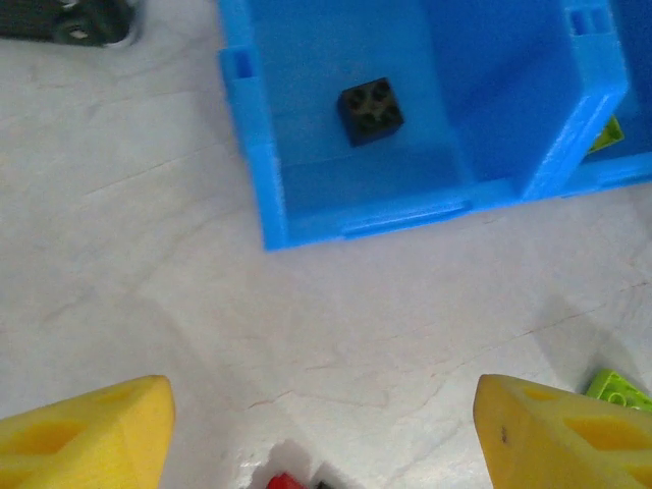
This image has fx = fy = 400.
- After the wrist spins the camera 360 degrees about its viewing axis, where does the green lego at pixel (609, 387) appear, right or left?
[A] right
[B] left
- [A]
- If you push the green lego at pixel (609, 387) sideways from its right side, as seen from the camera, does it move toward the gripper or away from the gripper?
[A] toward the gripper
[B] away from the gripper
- [A]
